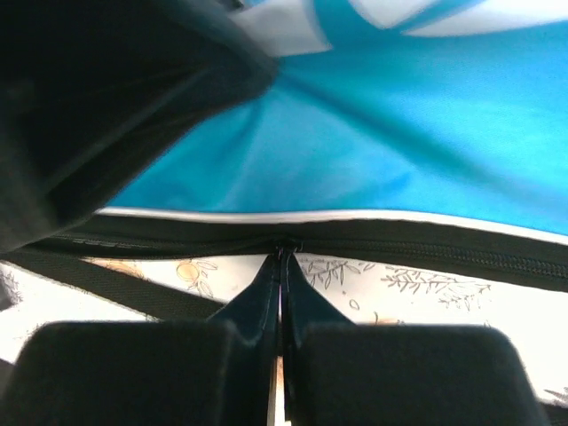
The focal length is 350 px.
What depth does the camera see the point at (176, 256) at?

17.3 cm

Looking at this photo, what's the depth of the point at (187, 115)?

9.7 cm

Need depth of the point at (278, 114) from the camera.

12.8 cm

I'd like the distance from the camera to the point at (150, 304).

19.5 cm

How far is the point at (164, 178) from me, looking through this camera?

15.0 cm

